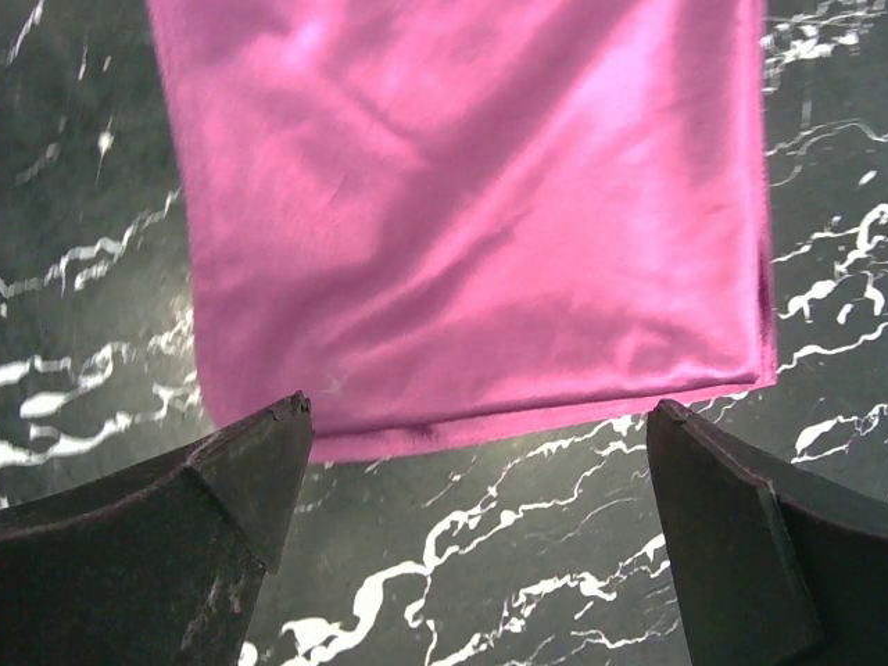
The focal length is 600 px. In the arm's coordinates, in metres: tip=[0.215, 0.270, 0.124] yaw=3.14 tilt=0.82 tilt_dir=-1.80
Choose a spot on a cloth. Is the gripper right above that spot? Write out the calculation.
Cloth: at (473, 181)
Spot straight below the gripper: (426, 364)
Offset right in the picture ~ 0.021 m
Offset up in the picture ~ 0.075 m
Picture right, in the arm's axes = (cos(yaw), sin(yaw)) = (cos(3.14), sin(3.14)) = (-1.000, 0.002)
Picture up, in the arm's axes = (-sin(yaw), cos(yaw)) = (-0.002, -1.000)
Move = offset right * picture right + offset up * picture up = 0.021 * (-1.000, 0.002) + 0.075 * (-0.002, -1.000) = (-0.021, -0.075) m
Goal = tip + move = (0.215, 0.270) + (-0.021, -0.075) = (0.194, 0.195) m
Distance to move = sqrt((-0.021)**2 + (-0.075)**2) = 0.078 m
Lined up (within 0.02 m)? 0.078 >= 0.02, so no
